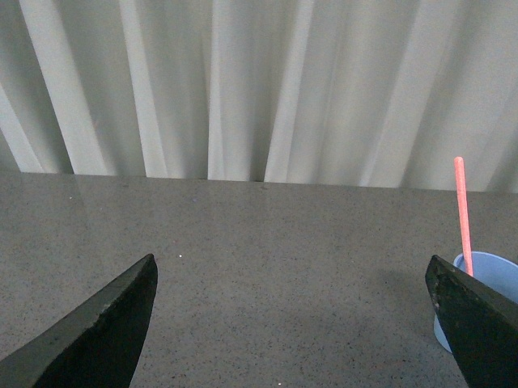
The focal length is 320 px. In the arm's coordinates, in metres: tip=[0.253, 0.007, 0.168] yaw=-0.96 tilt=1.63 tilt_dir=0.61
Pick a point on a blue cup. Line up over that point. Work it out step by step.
Blue cup: pixel (495, 271)
Going straight down, the gripper lands: below the image
Error right in the image ~ 0.257 m
Error up in the image ~ 0.194 m
Image right, in the arm's axes = (cos(yaw), sin(yaw)) = (cos(-0.96), sin(-0.96)) = (0.574, -0.819)
Image up, in the arm's axes = (-sin(yaw), cos(yaw)) = (0.819, 0.574)
Move = error right * image right + error up * image up = 0.257 * (0.574, -0.819) + 0.194 * (0.819, 0.574) = (0.306, -0.099) m
Target = tip + move = (0.253, 0.007) + (0.306, -0.099) = (0.559, -0.092) m
Length of the move = sqrt(0.306**2 + (-0.099)**2) = 0.322 m
Lined up to begin with (within 0.02 m)? 0.322 >= 0.02, so no
